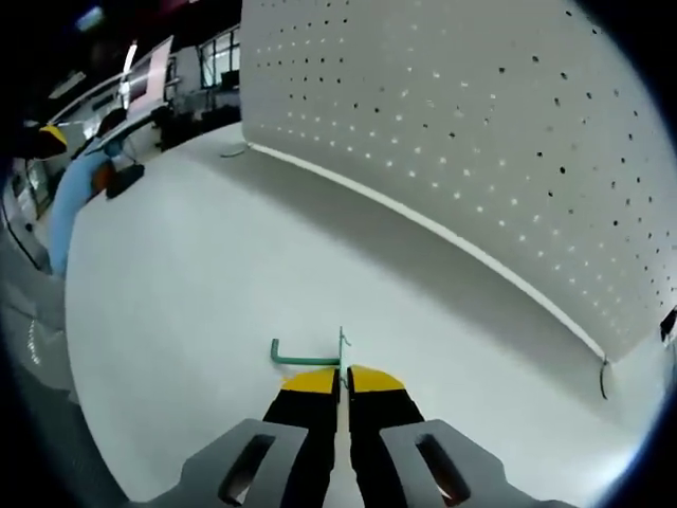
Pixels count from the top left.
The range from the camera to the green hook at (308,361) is 12.7 centimetres.
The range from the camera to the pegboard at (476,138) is 14.2 centimetres.
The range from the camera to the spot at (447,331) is 14.9 centimetres.
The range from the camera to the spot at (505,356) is 13.5 centimetres.
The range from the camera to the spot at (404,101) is 16.0 centimetres.
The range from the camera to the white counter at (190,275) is 15.9 centimetres.
